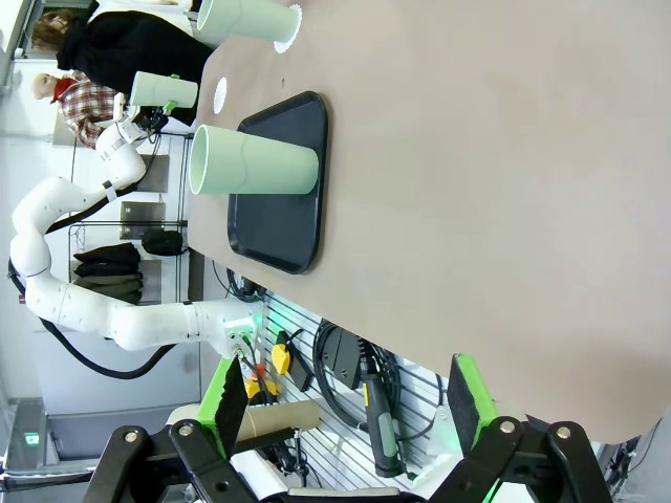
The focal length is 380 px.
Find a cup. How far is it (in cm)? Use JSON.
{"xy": [232, 161], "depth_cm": 42.1}
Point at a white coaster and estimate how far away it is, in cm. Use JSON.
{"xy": [280, 46], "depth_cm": 60.1}
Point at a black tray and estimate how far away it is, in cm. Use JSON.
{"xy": [274, 227], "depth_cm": 61.4}
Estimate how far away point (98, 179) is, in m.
3.450
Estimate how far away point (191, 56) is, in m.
1.622
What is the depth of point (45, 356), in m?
3.310
